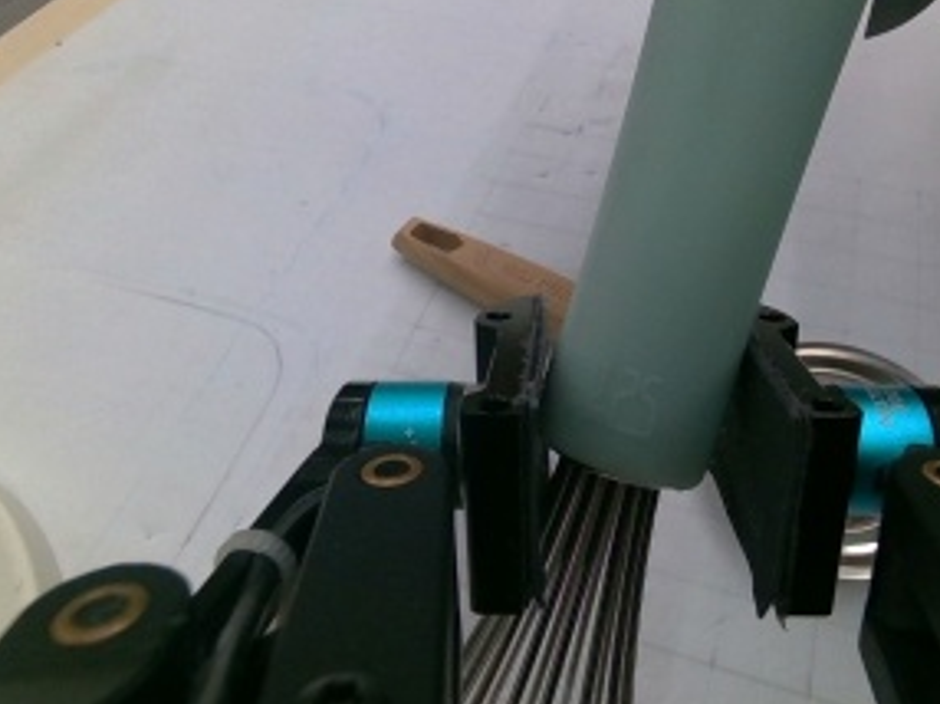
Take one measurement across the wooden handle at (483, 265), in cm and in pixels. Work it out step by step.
Actual size ~ 2.0 cm
Opposite edges: (471, 297), (491, 246)
Size in the image = sqrt((491 - 471)**2 + (297 - 246)**2) = 55 px
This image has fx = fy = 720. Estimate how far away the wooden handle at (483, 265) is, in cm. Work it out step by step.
Distance from the camera = focal length * actual size / size in the image = 720 * 2.0 / 55 = 26.2 cm
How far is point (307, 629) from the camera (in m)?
0.050
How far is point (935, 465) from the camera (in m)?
0.070
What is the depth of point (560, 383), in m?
0.092
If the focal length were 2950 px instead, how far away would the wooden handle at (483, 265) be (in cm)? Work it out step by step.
Distance from the camera = focal length * actual size / size in the image = 2950 * 2.0 / 55 = 107.3 cm
